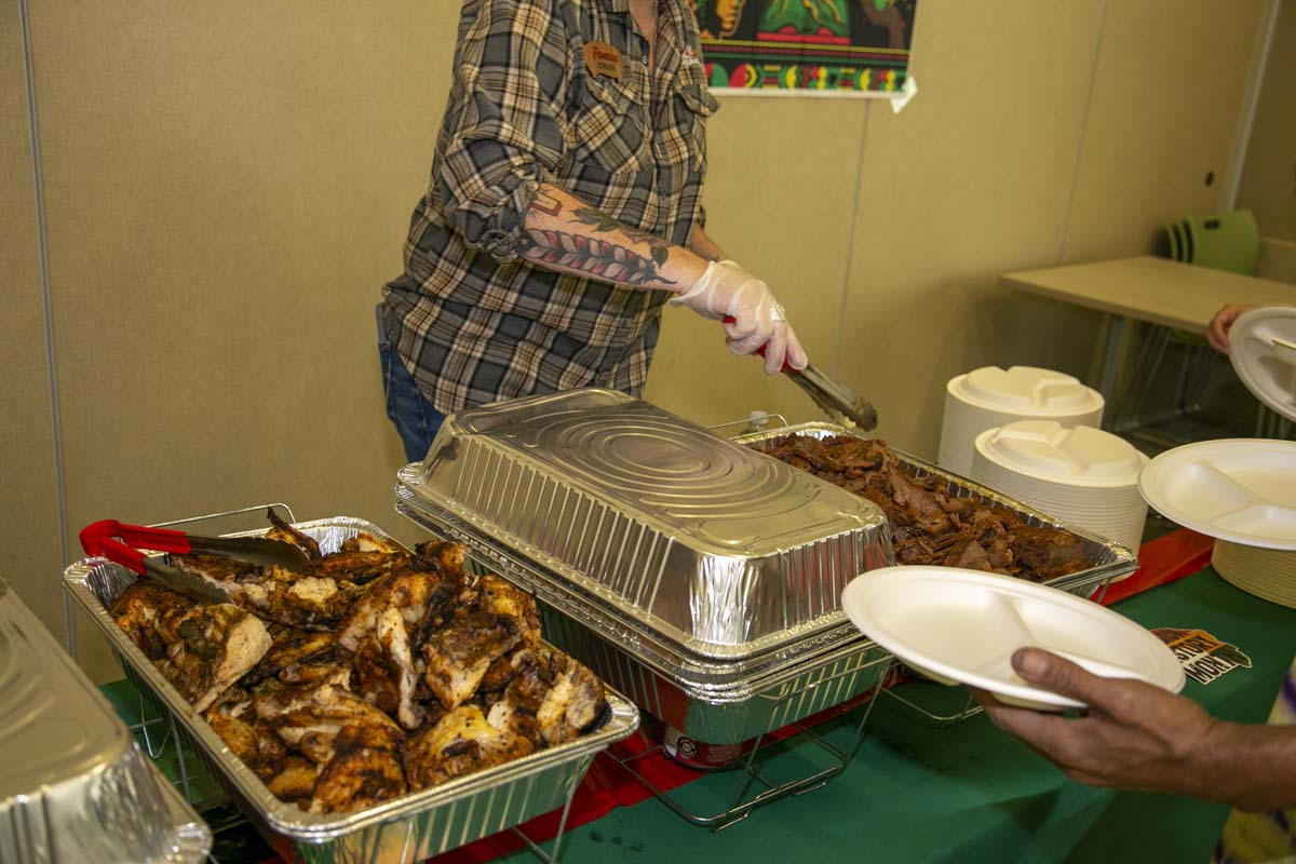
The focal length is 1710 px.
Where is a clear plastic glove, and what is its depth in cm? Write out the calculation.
Pixel: (745, 313)
Edges: (700, 277), (805, 367)
Size in the image = sqrt((805 - 700)^2 + (367 - 277)^2) = 138 px
Physical size ≈ 14.9 cm
Distance = focal length * physical size / size in the image = 1710 * 14.9 / 138 = 184.6 cm
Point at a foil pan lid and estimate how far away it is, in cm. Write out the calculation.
Pixel: (655, 514)
Edges: (433, 444), (880, 565)
Size in the image = sqrt((880 - 433)^2 + (565 - 444)^2) = 463 px
Physical size ≈ 43.0 cm
Distance = focal length * physical size / size in the image = 1710 * 43.0 / 463 = 158.8 cm
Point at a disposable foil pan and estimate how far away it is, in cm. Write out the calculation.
Pixel: (665, 664)
Edges: (396, 509), (863, 692)
Size in the image = sqrt((863 - 396)^2 + (692 - 509)^2) = 502 px
Physical size ≈ 43.7 cm
Distance = focal length * physical size / size in the image = 1710 * 43.7 / 502 = 148.9 cm
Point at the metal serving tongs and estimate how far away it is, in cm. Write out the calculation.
Pixel: (184, 543)
Edges: (80, 540), (306, 566)
Size in the image = sqrt((306 - 80)^2 + (566 - 540)^2) = 227 px
Physical size ≈ 19.7 cm
Distance = focal length * physical size / size in the image = 1710 * 19.7 / 227 = 148.4 cm
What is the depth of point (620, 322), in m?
2.08
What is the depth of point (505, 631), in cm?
140.7
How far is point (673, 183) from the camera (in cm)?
202.3
